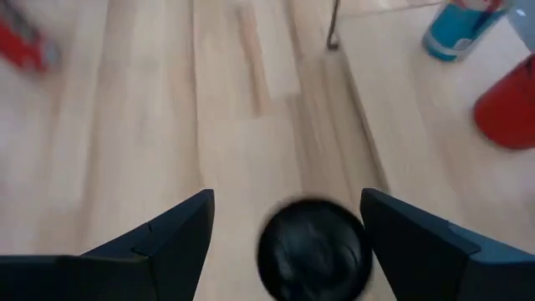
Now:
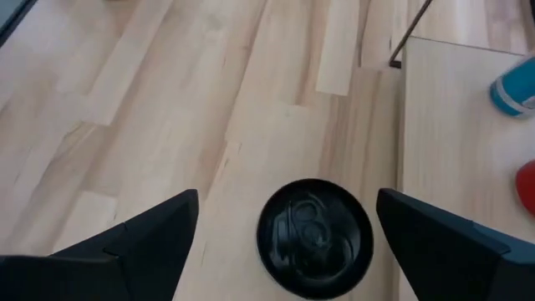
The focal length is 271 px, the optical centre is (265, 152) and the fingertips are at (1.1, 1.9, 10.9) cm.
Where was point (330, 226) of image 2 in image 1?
[326, 237]
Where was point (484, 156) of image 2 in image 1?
[441, 102]
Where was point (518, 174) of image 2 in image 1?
[474, 109]
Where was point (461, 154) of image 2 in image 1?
[420, 110]
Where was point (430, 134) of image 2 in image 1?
[387, 103]
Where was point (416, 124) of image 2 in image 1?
[372, 99]
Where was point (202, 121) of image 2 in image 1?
[173, 164]
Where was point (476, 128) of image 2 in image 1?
[424, 82]
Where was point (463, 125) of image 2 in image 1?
[413, 84]
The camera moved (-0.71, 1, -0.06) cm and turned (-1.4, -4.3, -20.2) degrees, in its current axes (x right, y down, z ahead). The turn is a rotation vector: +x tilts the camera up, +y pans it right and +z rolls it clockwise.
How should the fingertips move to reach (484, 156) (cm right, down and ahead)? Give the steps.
Same point in image 1: (441, 102)
Lens distortion: small
Without the rotation = (441, 102) rotated by (1.4, 4.3, 20.2) degrees = (480, 164)
Shift in y = 164 - 156 = 8 px, too small to triangulate
Depth ≈ 25.9 cm
Right of the camera ≈ 21.3 cm
Down from the camera ≈ 0.4 cm
Offset = (right, down, depth) - fingertips = (21.3, 0.4, 25.9) - (1.1, 1.9, 10.9) = (20.2, -1.5, 15.0) cm
Would the fingertips close on that exact spot? no
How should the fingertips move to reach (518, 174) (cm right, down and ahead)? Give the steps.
Same point in image 1: (474, 109)
Lens distortion: small
Without the rotation = (474, 109) rotated by (1.4, 4.3, 20.2) degrees = (512, 183)
Shift in y = 183 - 174 = 9 px, too small to triangulate
Depth ≈ 24.2 cm
Right of the camera ≈ 23.0 cm
Down from the camera ≈ 2.0 cm
Offset = (right, down, depth) - fingertips = (23.0, 2.0, 24.2) - (1.1, 1.9, 10.9) = (21.9, 0.1, 13.3) cm
Would the fingertips close on that exact spot? no
